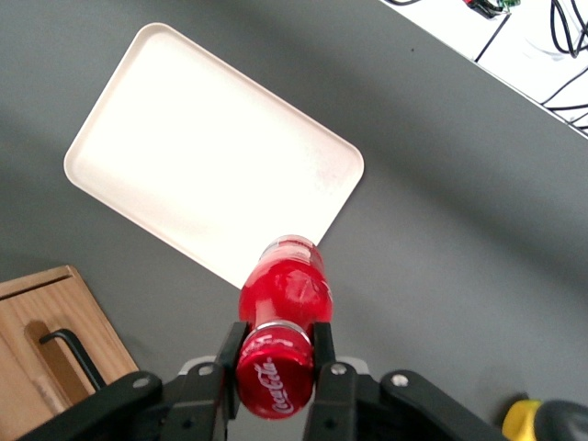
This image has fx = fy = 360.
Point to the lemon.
Not in view.
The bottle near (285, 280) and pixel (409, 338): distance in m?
0.449
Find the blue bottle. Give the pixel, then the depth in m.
Can't see any blue bottle.
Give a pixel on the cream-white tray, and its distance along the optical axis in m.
(202, 152), 0.520 m
